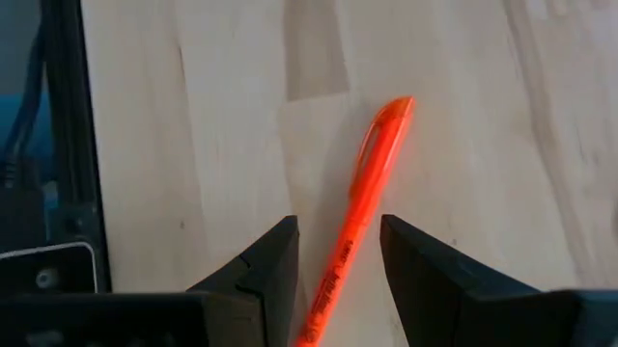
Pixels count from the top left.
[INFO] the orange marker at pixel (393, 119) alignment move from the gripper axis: right by 2.7 centimetres; up by 2.8 centimetres
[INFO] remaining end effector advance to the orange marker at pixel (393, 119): 5.5 centimetres
